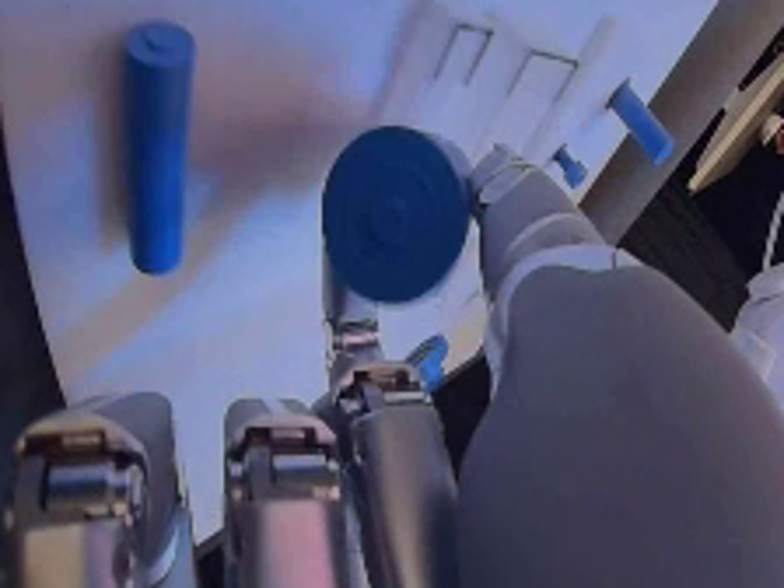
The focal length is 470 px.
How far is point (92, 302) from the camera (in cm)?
10.9
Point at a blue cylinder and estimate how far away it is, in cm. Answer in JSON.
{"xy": [159, 54], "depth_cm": 7.1}
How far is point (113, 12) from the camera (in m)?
0.07
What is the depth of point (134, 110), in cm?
7.5
